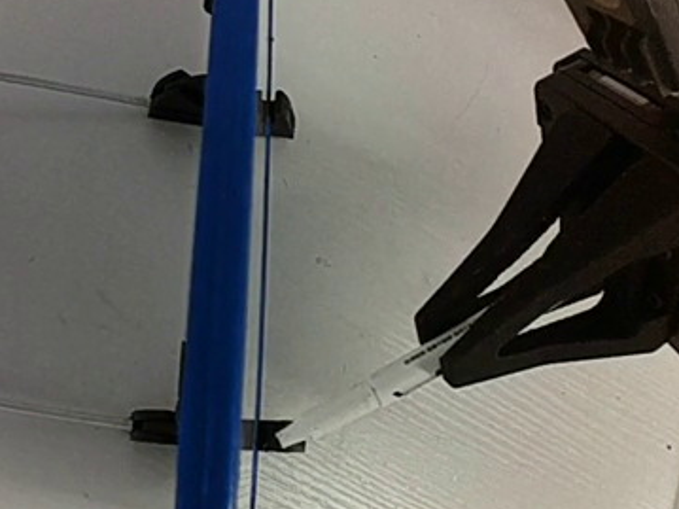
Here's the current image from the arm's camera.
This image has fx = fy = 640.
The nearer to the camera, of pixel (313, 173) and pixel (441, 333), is pixel (441, 333).
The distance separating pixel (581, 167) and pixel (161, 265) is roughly 18.8 cm.
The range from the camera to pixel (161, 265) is 28.7 cm.
